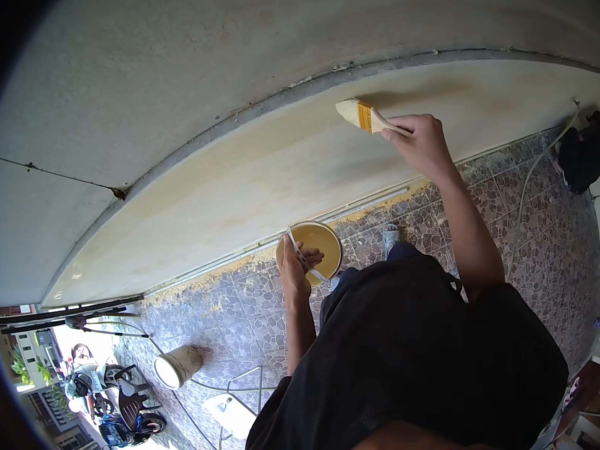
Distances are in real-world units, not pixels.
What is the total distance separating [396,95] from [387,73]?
7.3cm

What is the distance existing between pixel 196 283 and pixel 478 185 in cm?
224.7

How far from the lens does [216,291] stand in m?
1.649

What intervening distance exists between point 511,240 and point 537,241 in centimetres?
30.9

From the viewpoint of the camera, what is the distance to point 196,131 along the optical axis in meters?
0.368

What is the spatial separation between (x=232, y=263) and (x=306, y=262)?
1.255 m

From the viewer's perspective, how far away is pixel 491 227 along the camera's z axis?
46.08 inches

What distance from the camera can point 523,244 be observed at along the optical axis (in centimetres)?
106.6

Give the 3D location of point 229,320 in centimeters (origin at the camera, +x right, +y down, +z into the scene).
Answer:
(-54.7, 71.4, 158.7)

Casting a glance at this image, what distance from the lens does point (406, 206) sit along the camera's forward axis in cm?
136.1

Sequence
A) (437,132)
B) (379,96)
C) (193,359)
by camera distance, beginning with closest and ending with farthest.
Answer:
(437,132), (379,96), (193,359)

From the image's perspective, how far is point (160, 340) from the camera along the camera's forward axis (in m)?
1.786

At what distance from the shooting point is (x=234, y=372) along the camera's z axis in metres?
1.573

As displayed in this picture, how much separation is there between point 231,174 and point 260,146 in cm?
10.7

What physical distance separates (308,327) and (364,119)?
1.356ft

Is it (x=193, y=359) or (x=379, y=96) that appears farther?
(x=193, y=359)

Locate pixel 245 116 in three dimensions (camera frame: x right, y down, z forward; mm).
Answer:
(-98, -184, 359)

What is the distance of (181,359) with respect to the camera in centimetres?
145.2

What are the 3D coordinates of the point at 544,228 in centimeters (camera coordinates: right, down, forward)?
(182.9, 2.8, 99.4)

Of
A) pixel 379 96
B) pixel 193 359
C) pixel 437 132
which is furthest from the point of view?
pixel 193 359

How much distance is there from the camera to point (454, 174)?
280mm

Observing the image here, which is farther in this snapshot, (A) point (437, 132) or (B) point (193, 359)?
(B) point (193, 359)
